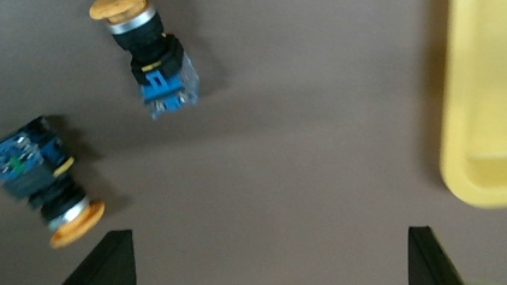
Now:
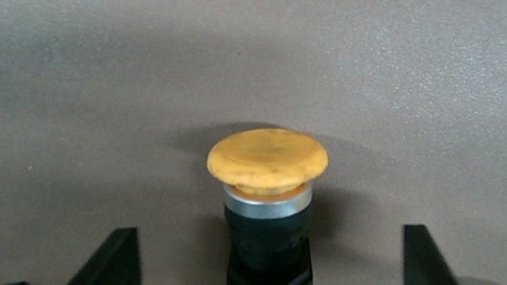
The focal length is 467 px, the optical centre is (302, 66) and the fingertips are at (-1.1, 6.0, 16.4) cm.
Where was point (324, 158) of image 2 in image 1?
out of view
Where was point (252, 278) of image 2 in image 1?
[140, 63]
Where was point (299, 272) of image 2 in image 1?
[164, 53]
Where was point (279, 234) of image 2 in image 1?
[143, 36]
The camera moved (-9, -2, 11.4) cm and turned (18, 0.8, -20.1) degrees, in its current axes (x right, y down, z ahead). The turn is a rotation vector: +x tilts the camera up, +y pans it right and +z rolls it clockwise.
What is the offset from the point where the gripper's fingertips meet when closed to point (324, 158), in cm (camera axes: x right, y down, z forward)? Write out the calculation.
In image 1: out of view, so can't triangulate
Depth ≈ 15.0 cm
Right of the camera = (x − centre x) × depth / focal length = (324 − 302) × 15.0 / 467 = 0.7 cm
Down from the camera = (y − centre y) × depth / focal length = (158 − 66) × 15.0 / 467 = 3.0 cm
Offset = (right, down, depth) − fingertips = (0.7, 3.0, 15.0) − (-1.1, 6.0, 16.4) = (1.8, -3.0, -1.4) cm
Between the fingers? no
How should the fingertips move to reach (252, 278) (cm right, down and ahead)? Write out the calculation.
In image 1: (140, 63)
Lens distortion: small
Without the rotation = (140, 63) rotated by (-18, -0.8, 20.1) degrees = (113, 151)
Parallax in x = 113 − 252 = -139 px
Pixels from centre = 113 − 302 = -189 px
Depth = (focal length × move right − pixels from centre × move ahead) / parallax = (467 × (-9) − (-189) × 11.4) / (-139) = (-4203 − (-2154.6)) / (-139) = -2048.4 / (-139) = 14.7 cm
Right of the camera = (x − centre x) × depth / focal length = (252 − 302) × 14.7 / 467 = -1.6 cm
Down from the camera = (y − centre y) × depth / focal length = (278 − 66) × 14.7 / 467 = 6.7 cm
Offset = (right, down, depth) − fingertips = (-1.6, 6.7, 14.7) − (-1.1, 6.0, 16.4) = (-0.5, 0.7, -1.7) cm
Between the fingers? yes
